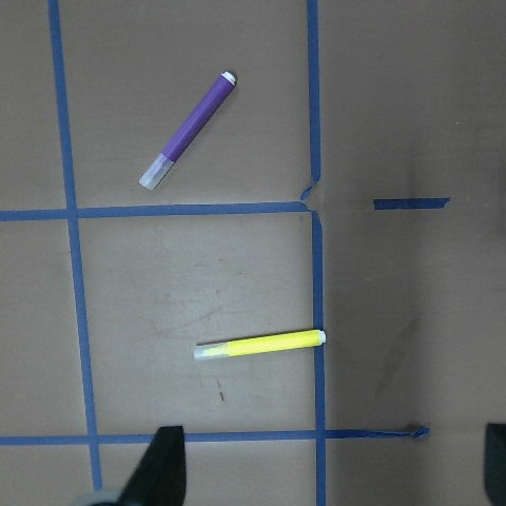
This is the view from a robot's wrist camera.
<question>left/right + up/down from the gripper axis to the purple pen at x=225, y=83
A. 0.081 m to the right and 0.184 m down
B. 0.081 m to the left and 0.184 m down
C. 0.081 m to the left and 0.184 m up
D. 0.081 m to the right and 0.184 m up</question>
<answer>C</answer>
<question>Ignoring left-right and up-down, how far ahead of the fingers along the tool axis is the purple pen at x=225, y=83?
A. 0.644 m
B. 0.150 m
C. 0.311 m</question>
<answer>C</answer>
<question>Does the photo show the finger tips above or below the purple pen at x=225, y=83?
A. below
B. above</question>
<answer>A</answer>
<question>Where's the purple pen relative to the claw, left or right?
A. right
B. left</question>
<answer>B</answer>
